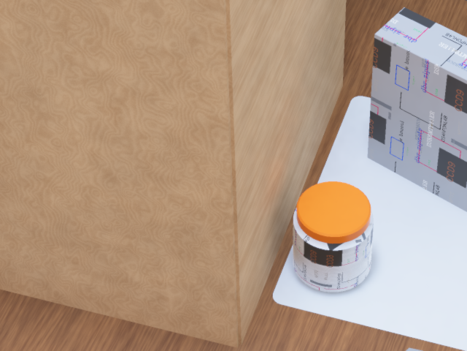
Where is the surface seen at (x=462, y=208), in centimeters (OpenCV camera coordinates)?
(26.7, 3.9, 174.8)

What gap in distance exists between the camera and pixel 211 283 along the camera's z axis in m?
1.55

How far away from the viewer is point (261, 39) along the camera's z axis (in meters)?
1.41

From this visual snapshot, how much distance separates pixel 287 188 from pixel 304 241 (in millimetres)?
88

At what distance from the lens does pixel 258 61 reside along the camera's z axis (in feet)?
4.66

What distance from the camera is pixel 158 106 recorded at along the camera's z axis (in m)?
1.38

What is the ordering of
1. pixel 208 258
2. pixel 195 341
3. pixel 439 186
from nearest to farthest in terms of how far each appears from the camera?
pixel 208 258 < pixel 195 341 < pixel 439 186

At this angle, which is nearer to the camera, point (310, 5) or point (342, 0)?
point (310, 5)

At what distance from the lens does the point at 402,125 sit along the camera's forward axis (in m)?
1.73

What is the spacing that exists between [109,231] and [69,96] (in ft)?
0.62

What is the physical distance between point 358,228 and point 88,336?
318 millimetres

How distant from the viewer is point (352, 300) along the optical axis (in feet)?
5.45

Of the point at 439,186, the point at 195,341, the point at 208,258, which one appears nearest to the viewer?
the point at 208,258

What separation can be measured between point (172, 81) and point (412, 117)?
438 millimetres

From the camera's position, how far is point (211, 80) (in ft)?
4.39

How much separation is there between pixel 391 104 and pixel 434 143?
0.219ft

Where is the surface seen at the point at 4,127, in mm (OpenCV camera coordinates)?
(-227, -47, 1478)

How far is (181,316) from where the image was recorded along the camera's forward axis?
1.61 meters

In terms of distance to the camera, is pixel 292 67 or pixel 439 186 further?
pixel 439 186

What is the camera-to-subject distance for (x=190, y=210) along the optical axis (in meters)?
1.48

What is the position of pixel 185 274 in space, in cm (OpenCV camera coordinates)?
(-5.0, 10.3, 155.7)

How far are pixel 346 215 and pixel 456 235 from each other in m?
0.17
